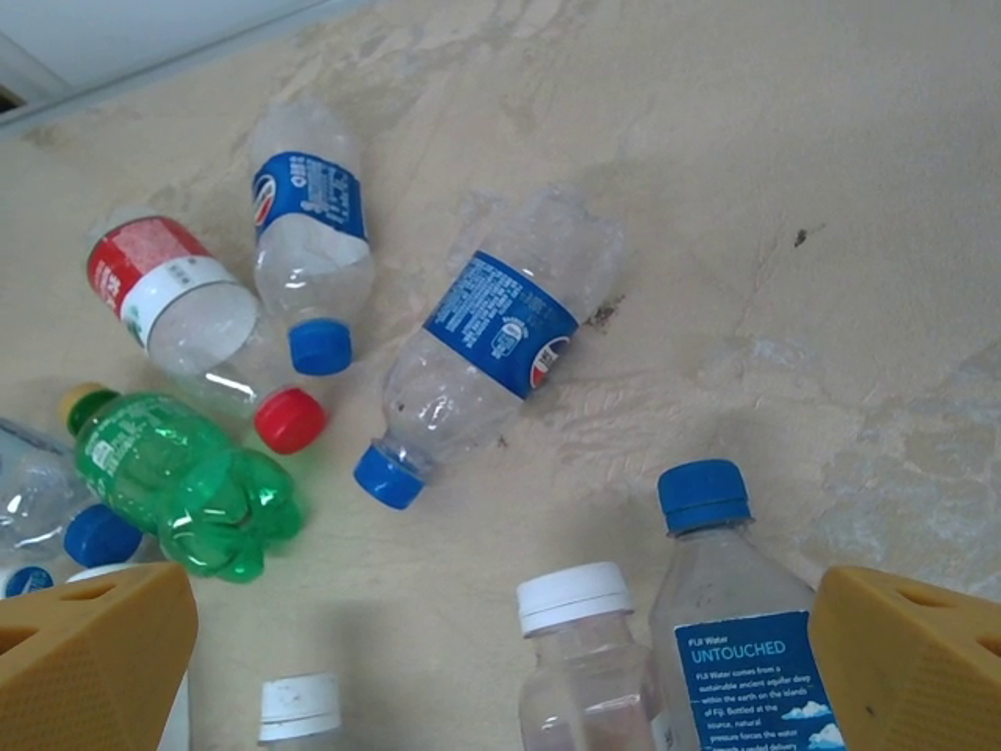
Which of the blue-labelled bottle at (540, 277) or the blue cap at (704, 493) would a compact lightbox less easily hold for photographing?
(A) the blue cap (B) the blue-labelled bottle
B
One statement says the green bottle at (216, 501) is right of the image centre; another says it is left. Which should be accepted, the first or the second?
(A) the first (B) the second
B
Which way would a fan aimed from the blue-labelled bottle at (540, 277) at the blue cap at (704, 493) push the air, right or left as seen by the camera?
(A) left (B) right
B
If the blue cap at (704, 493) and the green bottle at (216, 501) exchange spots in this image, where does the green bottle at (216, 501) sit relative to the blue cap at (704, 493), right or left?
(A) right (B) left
A
